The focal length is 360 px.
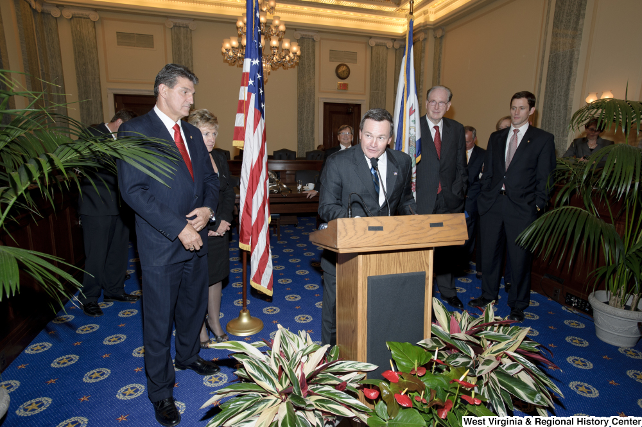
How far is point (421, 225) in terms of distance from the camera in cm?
136

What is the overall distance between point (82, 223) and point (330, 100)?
9.25m

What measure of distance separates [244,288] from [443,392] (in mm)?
1820

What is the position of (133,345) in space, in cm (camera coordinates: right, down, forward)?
(-142, 100, 270)

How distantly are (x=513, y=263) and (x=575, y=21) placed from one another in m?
5.88

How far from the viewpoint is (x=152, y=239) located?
182cm

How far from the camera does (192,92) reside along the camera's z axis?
188cm

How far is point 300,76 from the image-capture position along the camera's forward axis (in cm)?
1091

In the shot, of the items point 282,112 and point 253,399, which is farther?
point 282,112

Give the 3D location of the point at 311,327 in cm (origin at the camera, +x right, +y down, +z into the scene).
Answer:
(-8, 95, 297)

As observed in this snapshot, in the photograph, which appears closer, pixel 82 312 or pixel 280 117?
pixel 82 312

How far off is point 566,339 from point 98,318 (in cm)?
393

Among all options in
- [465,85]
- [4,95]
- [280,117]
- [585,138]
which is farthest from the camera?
[280,117]

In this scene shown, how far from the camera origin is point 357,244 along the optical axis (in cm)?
126

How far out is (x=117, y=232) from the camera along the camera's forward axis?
10.9 ft

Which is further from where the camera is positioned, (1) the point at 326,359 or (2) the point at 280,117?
(2) the point at 280,117

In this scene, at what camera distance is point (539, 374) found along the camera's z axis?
1.56 meters

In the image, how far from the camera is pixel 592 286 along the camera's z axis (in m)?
3.22

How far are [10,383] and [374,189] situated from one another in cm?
255

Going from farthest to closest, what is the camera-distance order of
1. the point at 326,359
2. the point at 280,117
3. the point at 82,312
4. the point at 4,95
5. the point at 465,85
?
the point at 280,117 → the point at 465,85 → the point at 82,312 → the point at 326,359 → the point at 4,95

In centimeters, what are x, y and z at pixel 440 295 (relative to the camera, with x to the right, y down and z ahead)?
(121, 84, 363)

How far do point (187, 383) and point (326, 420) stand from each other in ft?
3.79

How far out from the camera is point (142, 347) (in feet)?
8.82
